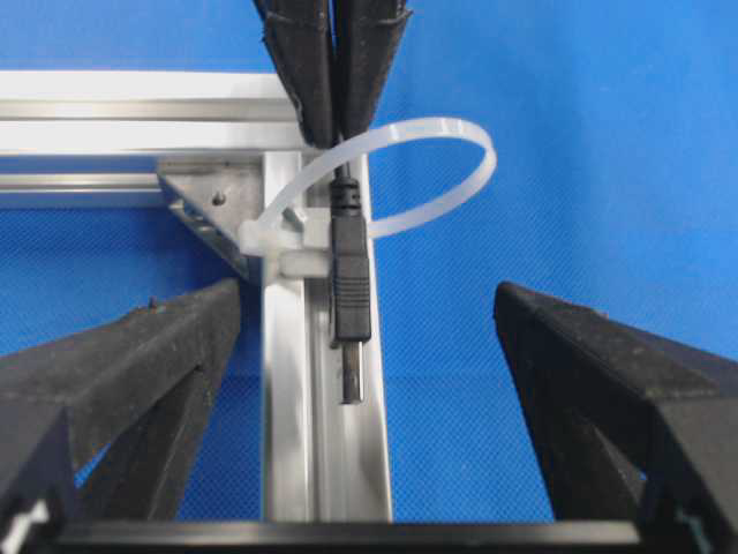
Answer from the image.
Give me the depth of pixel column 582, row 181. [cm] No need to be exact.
25

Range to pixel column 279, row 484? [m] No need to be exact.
0.17

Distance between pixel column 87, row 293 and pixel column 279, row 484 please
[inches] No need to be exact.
3

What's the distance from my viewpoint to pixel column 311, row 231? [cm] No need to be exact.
19

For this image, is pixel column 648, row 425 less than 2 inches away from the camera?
no

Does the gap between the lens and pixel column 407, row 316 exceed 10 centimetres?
yes

